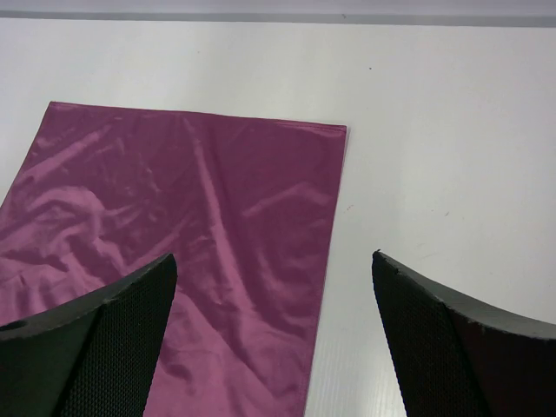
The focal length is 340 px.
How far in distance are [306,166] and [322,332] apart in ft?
0.623

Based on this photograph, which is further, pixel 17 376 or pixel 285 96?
pixel 285 96

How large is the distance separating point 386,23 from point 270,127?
8.62 inches

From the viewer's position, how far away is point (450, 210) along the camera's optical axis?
363 millimetres

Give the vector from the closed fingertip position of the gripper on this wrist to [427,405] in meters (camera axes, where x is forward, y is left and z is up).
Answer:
(-0.055, -0.044, -0.034)

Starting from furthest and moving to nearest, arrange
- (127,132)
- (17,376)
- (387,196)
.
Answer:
(127,132) > (387,196) > (17,376)

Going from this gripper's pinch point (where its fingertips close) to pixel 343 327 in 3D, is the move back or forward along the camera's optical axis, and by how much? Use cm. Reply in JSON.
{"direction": "forward", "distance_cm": 19.7}

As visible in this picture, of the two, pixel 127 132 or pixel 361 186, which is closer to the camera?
pixel 361 186

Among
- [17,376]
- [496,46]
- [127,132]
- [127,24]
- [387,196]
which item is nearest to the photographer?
[17,376]

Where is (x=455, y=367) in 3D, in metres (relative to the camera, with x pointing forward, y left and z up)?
(0.079, -0.042, -0.037)

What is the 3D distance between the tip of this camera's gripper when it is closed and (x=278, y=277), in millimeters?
233

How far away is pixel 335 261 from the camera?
0.369 metres

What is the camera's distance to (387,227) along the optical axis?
14.59 inches

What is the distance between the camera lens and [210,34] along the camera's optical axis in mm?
517

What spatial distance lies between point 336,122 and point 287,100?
7.6 cm

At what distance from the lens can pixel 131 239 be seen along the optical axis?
1.403 ft

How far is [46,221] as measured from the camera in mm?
463

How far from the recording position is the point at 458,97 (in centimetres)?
40.5

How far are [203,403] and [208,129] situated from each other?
0.329 meters

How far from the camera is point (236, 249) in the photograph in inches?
15.59

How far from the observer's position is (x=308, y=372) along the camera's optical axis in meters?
0.338

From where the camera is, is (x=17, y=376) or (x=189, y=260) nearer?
(x=17, y=376)

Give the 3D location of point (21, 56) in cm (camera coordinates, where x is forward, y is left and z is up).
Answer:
(58.8, 44.6, 26.8)

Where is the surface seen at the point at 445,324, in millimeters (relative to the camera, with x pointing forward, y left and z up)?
(84, -42, -29)

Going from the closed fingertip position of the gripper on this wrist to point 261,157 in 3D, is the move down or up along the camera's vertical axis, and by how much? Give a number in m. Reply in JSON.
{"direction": "up", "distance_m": 0.086}

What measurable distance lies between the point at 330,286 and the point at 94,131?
40.4cm

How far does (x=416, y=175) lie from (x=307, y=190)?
0.407ft
